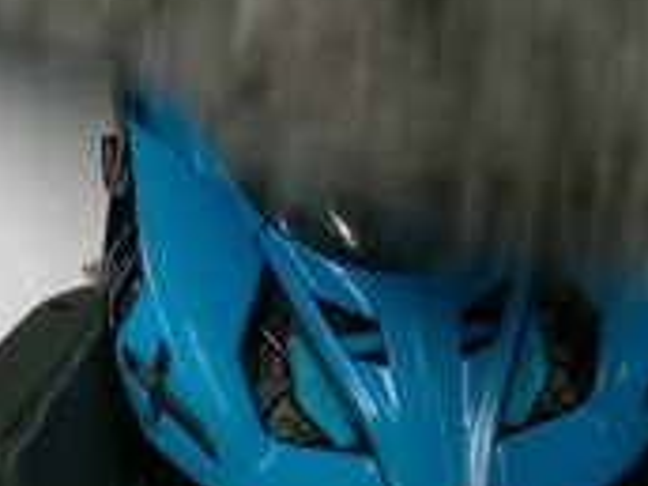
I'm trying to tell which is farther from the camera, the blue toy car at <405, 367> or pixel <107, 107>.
Pixel <107, 107> is deeper.
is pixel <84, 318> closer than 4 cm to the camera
No.
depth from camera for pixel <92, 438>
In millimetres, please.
Estimated at 73 mm.
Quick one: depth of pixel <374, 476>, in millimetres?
Close to 68 mm.
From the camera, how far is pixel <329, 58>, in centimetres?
I'd say 6.8 cm.
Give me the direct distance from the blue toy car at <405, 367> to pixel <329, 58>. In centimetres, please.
Looks like 2.7 cm.
